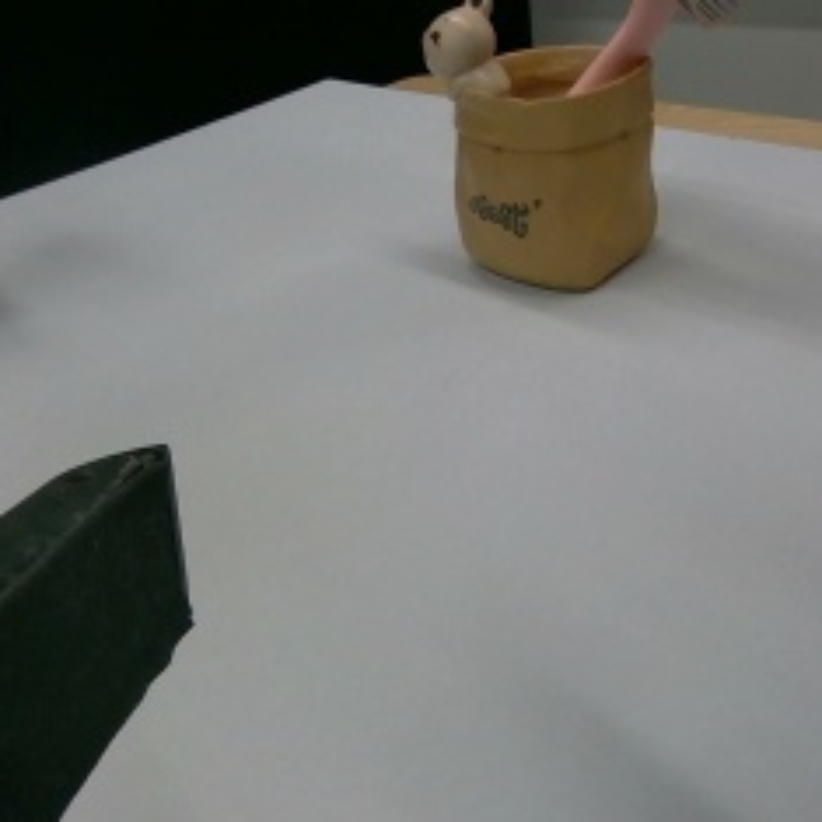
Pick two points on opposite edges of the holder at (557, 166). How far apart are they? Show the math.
Physical span ≈ 7.6 cm
Edges: (455, 171), (647, 165)
Span in pixels = √((647 − 455)² + (171 − 165)²) = 192 px
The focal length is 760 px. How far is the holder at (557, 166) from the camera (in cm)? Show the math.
Distance = focal length × physical span / span in pixels = 760 × 7.6 / 192 = 30.1 cm
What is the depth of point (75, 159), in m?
1.26
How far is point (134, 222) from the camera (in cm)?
45.8
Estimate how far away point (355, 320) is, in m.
0.32
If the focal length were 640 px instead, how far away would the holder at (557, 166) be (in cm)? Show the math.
Distance = focal length × physical span / span in pixels = 640 × 7.6 / 192 = 25.3 cm
